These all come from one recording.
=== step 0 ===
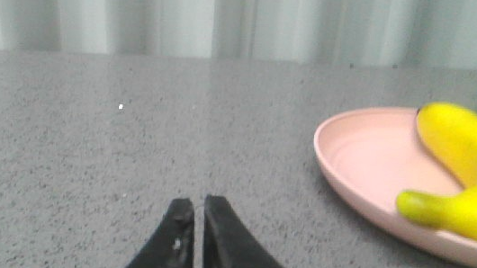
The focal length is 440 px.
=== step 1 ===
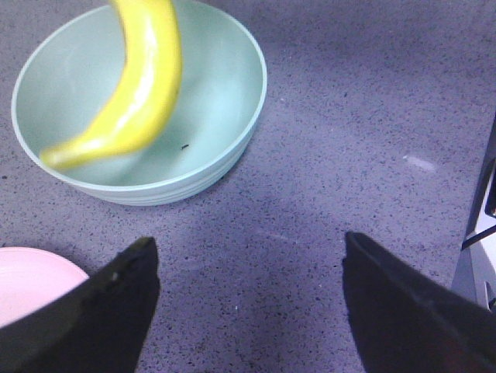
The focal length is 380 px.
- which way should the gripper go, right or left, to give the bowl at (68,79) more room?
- right
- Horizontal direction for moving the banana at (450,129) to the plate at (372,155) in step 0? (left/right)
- left
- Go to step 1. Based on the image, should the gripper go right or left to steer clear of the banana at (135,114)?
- right
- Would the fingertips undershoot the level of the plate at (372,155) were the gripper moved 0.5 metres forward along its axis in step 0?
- no
